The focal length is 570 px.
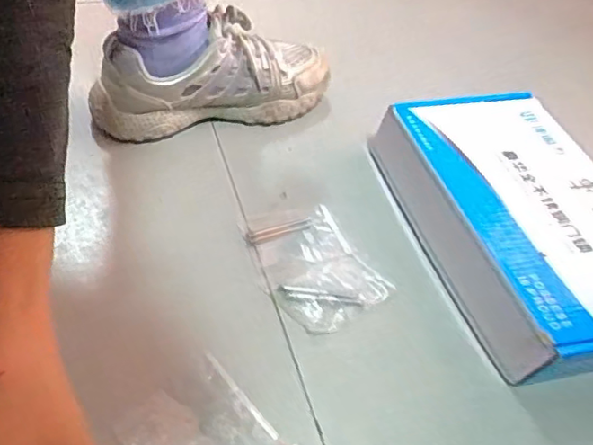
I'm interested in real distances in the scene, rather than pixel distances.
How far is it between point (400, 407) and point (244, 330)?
0.118 meters

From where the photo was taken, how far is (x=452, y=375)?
17.58 inches

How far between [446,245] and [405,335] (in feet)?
0.269

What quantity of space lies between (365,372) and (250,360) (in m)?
0.085

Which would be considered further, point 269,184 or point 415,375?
point 269,184

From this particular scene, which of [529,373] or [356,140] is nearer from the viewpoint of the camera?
[529,373]

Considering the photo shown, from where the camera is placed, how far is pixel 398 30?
0.848m

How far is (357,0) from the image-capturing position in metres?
0.852

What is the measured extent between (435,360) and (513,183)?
167 mm

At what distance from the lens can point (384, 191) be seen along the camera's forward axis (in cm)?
55.6

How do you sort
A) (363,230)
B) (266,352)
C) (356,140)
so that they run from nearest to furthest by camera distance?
1. (266,352)
2. (363,230)
3. (356,140)

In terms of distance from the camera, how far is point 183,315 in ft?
1.350

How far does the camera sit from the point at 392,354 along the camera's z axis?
0.446m

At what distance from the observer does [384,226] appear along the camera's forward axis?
1.728 feet

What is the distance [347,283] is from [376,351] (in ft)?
0.183

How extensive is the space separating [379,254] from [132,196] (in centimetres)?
21.4

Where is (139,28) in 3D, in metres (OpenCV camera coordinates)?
(-0.124, -0.156, 0.437)

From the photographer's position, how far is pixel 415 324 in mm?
471

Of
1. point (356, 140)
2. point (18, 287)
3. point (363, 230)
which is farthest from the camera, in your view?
point (356, 140)

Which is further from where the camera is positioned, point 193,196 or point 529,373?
point 193,196

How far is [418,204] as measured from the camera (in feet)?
1.688

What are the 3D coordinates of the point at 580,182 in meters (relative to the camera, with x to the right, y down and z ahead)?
(0.222, -0.033, 0.513)

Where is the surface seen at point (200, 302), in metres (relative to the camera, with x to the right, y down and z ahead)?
(-0.072, 0.060, 0.424)
